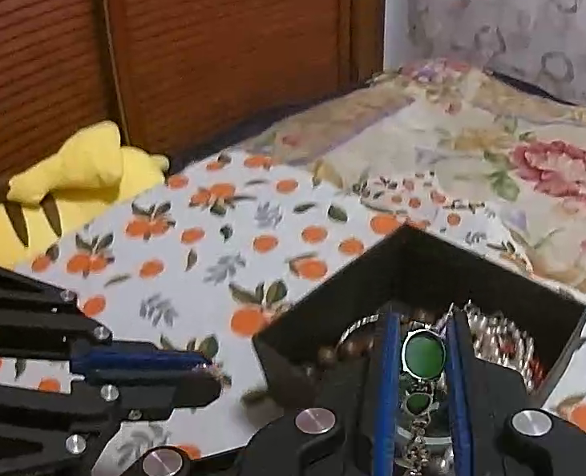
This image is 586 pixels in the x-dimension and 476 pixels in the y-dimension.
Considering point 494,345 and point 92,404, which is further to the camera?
point 494,345

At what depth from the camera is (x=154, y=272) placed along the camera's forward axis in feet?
1.268

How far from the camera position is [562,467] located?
0.201ft

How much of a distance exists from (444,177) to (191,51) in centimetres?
61.1

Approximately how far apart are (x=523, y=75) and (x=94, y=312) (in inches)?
81.95

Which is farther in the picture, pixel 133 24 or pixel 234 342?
pixel 133 24

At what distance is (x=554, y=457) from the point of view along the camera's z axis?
0.209 feet

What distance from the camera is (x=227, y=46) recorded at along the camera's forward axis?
42.56 inches

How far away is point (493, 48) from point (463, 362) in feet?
7.275

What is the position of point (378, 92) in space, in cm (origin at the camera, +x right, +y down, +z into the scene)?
(22.3, -39.3, 128.4)

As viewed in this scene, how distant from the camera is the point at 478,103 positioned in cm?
126.0

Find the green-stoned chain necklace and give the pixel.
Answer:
[423,356]

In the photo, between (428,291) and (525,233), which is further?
(525,233)

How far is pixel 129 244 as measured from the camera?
1.375 ft

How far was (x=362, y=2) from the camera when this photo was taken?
1.327m

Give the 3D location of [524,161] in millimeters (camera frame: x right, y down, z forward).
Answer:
(514, -171, 1008)

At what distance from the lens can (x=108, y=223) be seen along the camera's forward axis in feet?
1.471

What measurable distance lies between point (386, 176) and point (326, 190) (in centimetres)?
56.6
